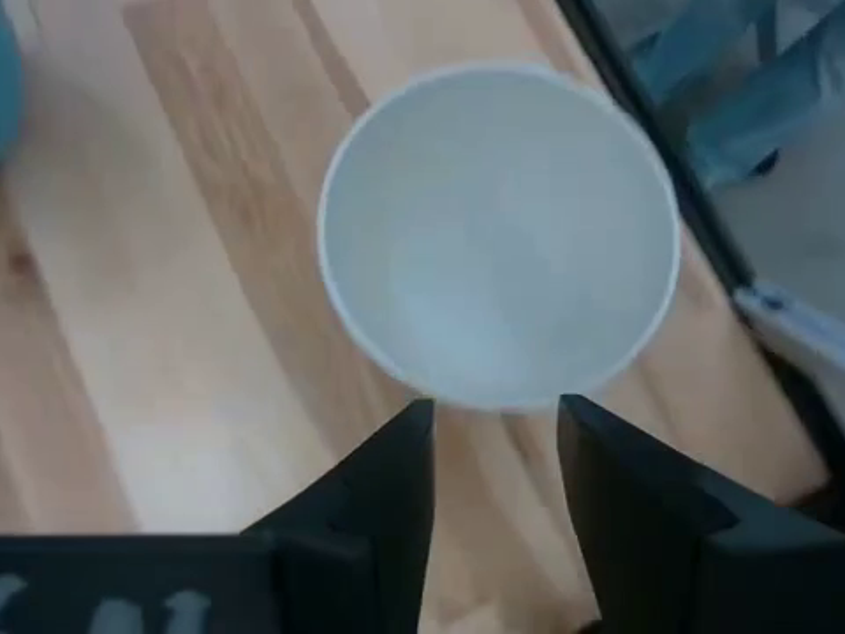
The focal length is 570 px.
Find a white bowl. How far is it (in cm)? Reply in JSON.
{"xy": [500, 229], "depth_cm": 30.9}
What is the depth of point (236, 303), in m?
0.291
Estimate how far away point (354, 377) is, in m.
0.288
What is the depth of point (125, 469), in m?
0.272
